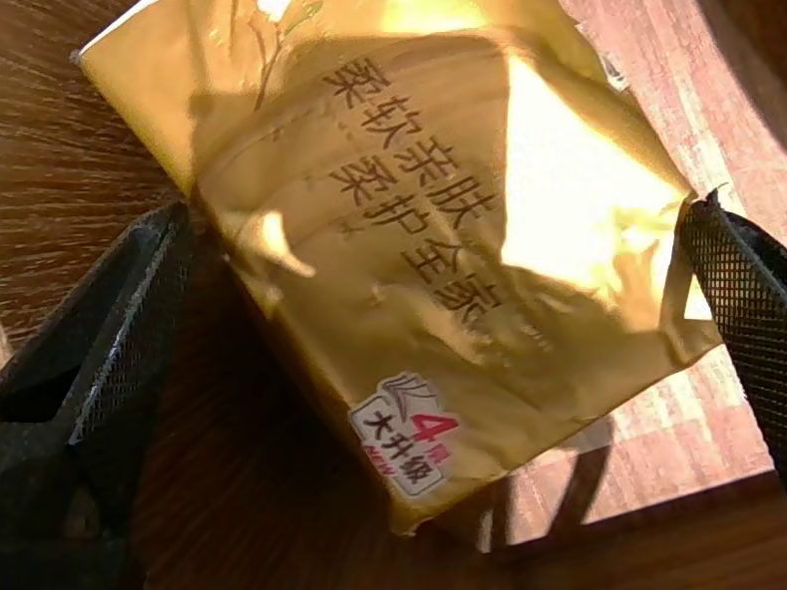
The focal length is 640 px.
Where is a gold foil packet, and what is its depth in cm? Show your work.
Location: (350, 78)
Edge pixels: (246, 286), (593, 51)
Apparent size = √((593 − 246)² + (286 − 51)²) = 419 px
True size ≈ 8.3 cm
Distance = focal length × true size / apparent size = 640 × 8.3 / 419 = 12.7 cm
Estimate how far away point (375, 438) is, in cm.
13.0
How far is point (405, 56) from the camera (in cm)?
12.2
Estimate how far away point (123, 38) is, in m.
0.135
